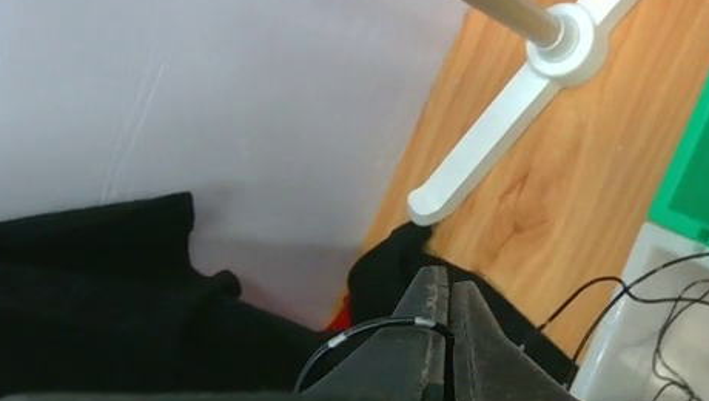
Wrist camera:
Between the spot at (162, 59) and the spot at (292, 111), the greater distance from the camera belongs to the spot at (292, 111).
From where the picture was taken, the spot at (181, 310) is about 44 cm away.
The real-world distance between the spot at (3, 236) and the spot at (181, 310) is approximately 11 cm.
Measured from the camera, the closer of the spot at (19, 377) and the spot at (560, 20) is the spot at (19, 377).
